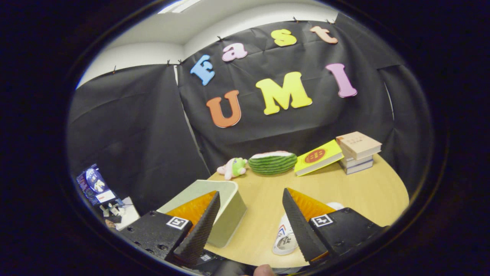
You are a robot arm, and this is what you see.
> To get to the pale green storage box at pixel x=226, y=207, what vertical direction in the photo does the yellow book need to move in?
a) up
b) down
b
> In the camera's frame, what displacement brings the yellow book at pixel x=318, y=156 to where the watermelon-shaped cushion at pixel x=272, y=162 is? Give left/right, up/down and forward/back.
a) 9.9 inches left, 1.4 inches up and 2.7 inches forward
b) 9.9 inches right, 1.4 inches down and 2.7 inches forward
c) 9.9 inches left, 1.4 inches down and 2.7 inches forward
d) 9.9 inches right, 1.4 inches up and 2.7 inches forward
c
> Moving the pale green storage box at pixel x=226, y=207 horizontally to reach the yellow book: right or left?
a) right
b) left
a
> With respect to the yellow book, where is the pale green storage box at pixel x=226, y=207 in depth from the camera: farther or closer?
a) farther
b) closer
b
